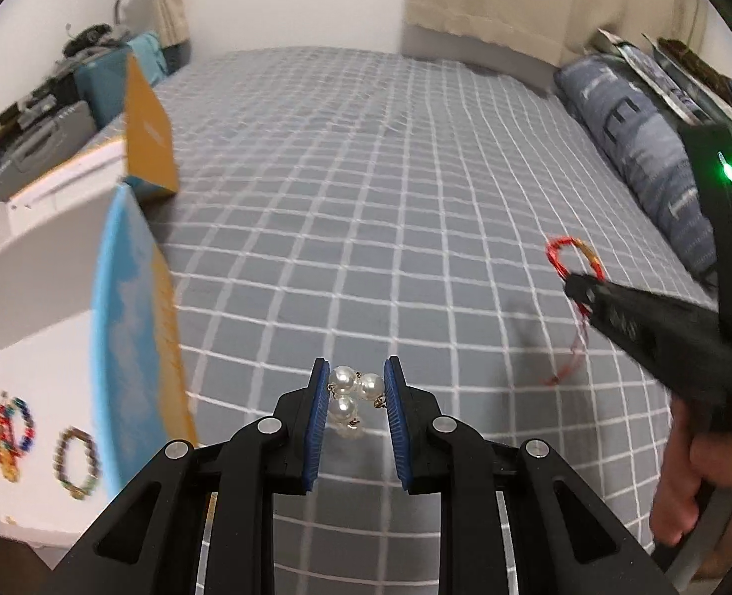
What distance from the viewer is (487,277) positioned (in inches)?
11.62

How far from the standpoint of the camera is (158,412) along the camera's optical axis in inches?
5.27

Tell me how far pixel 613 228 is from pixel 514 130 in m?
0.369

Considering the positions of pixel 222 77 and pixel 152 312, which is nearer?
pixel 152 312

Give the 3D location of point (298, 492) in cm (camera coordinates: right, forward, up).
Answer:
(-1.6, 6.3, -4.8)

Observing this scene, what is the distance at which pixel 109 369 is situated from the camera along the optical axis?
3.79 inches

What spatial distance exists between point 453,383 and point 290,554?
17.3 centimetres

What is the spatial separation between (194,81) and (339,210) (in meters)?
0.844

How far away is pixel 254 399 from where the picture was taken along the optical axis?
20.5cm

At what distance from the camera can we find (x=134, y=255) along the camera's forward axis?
0.161 metres

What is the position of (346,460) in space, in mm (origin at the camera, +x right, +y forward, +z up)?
(-12, 187, -110)

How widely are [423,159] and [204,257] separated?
1.184 feet

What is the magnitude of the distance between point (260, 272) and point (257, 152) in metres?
0.275

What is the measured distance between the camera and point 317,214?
0.335 m

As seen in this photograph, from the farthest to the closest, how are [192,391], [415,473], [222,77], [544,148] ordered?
[222,77]
[544,148]
[192,391]
[415,473]

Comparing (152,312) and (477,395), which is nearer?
(152,312)

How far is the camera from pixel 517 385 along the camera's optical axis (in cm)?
22.5

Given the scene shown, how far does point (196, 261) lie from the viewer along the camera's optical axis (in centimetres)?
27.4

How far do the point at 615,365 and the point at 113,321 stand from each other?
1.362ft

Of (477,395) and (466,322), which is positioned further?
(466,322)

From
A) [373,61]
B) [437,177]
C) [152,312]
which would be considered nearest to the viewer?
[152,312]

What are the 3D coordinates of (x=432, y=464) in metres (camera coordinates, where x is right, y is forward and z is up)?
(0.017, 0.067, -0.041)

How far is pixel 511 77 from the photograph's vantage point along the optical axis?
78.6 cm
